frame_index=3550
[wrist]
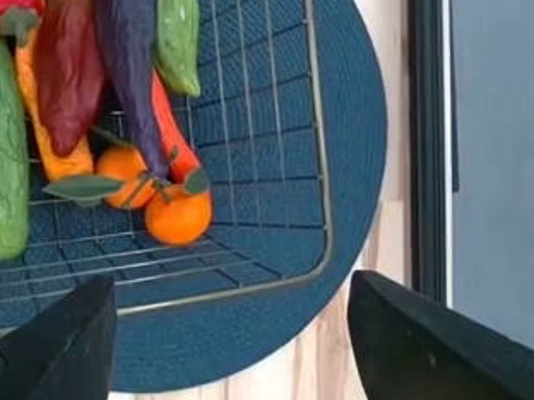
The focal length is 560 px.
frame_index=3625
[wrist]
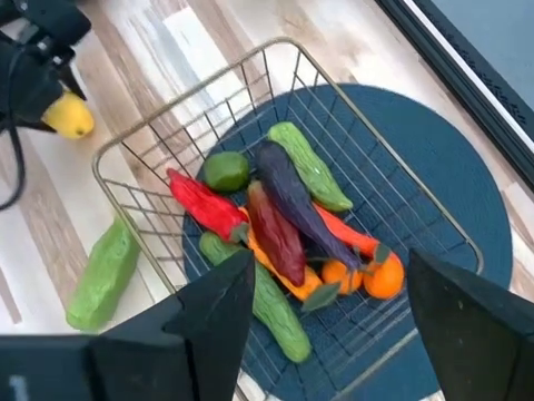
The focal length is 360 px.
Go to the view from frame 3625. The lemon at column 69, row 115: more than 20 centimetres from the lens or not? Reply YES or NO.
YES
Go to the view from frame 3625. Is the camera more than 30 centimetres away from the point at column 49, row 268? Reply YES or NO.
YES
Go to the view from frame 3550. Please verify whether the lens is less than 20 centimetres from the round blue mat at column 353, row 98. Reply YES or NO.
NO
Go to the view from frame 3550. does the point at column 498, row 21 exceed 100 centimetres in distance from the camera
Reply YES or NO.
YES
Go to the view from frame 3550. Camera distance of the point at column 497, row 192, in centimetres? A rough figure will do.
Approximately 171 centimetres.
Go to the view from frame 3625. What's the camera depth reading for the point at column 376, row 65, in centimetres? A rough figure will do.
47 centimetres.
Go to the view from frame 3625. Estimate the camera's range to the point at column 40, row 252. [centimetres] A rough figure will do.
That's 44 centimetres.
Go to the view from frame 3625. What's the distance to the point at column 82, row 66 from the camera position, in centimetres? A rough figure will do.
About 51 centimetres from the camera.
